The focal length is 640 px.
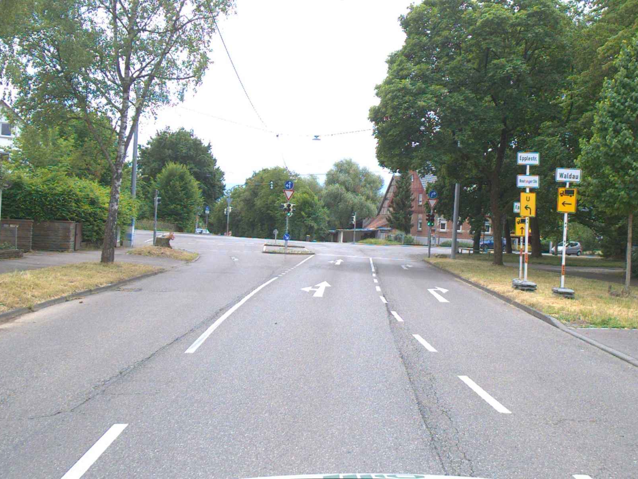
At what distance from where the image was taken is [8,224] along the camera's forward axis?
82.7 ft

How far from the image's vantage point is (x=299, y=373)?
708cm

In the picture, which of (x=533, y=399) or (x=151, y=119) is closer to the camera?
(x=533, y=399)

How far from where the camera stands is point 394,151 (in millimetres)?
30792

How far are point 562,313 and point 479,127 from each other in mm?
17069

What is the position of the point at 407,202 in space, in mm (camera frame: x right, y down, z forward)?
(10804, -4227, 78142)

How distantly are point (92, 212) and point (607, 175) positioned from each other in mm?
21574

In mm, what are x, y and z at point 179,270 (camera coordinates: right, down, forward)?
(-4858, 1034, 22588)

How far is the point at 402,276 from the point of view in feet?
80.4

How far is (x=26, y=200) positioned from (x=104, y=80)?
10880 millimetres

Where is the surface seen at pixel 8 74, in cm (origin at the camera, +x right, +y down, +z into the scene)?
(-613, -309, 1290)

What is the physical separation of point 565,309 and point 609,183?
19.1 ft

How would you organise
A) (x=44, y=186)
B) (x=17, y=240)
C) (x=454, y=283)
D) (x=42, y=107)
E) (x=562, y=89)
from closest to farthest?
(x=42, y=107)
(x=454, y=283)
(x=17, y=240)
(x=44, y=186)
(x=562, y=89)

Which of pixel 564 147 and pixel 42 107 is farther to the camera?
pixel 564 147

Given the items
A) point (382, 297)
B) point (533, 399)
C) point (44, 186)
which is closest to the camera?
point (533, 399)

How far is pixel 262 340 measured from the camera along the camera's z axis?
9.34 metres

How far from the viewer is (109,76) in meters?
18.7

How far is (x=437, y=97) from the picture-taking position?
29.1 metres

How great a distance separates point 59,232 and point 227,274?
369 inches

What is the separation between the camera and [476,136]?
114 ft

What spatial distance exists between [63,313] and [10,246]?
11840mm

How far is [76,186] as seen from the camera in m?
28.6

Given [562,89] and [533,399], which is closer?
[533,399]
